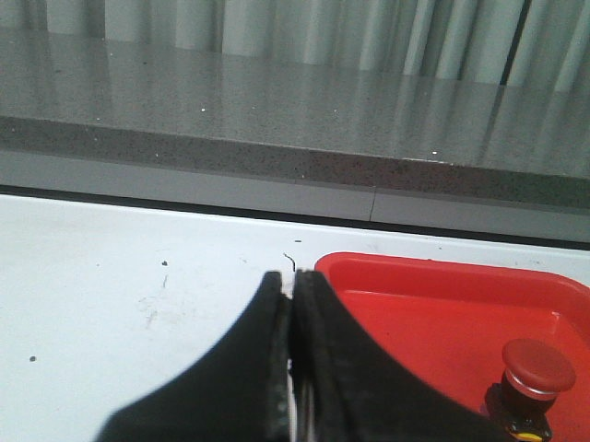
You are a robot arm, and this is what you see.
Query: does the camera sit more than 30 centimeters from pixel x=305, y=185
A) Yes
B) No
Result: A)
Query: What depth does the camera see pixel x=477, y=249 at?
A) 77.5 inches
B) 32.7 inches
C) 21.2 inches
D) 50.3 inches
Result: C)
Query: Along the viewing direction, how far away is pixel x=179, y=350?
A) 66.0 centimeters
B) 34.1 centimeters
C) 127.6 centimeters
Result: B)
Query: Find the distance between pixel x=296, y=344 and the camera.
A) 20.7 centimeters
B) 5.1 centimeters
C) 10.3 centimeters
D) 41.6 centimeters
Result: C)
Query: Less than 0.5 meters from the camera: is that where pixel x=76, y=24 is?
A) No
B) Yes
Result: A)
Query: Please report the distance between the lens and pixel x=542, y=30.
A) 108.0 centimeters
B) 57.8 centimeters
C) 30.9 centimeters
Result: A)
